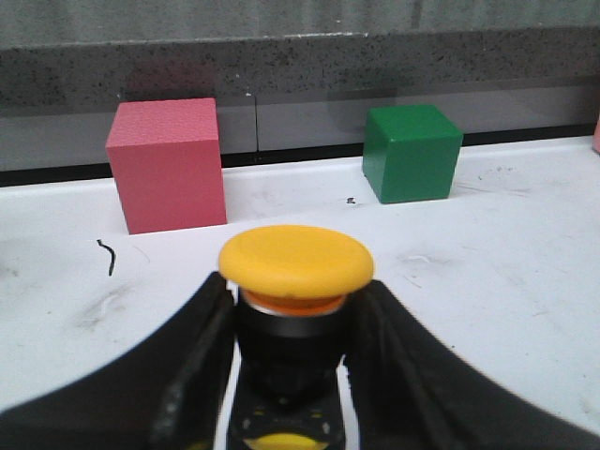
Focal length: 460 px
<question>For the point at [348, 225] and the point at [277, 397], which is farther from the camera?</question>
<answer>The point at [348, 225].</answer>
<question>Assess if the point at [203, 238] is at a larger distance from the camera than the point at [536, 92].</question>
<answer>No.</answer>
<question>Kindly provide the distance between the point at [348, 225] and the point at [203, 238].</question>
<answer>Roughly 3.5 inches.</answer>
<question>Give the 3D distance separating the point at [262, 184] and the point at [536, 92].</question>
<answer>Roughly 8.8 inches.</answer>
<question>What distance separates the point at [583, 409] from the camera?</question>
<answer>Roughly 7.5 inches.</answer>
